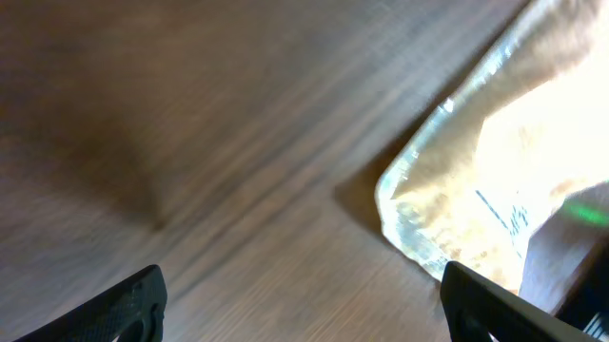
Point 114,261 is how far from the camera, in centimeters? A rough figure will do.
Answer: In this image, the depth of point 114,261 is roughly 10 cm.
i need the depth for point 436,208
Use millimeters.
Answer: The depth of point 436,208 is 149 mm.
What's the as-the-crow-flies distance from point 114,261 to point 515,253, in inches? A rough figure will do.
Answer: Measured in 3D, the distance from point 114,261 to point 515,253 is 8 in.
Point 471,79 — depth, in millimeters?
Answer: Measured from the camera, point 471,79 is 152 mm away.
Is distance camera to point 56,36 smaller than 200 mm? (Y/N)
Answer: Y
